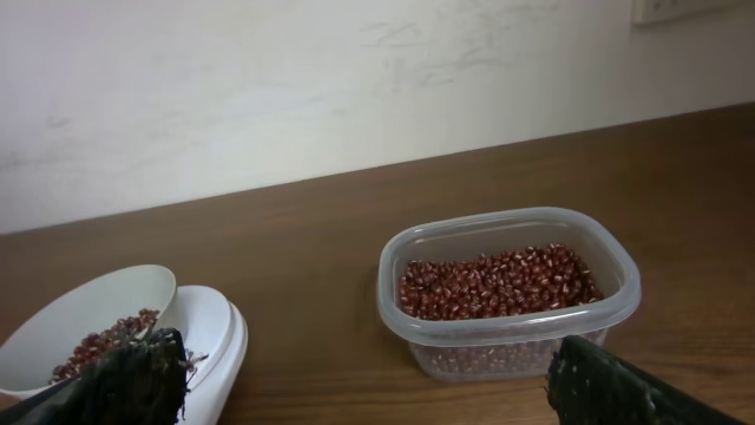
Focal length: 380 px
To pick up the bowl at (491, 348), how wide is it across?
Approx. 15.5 cm
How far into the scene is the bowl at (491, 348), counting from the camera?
Approx. 23.7 cm
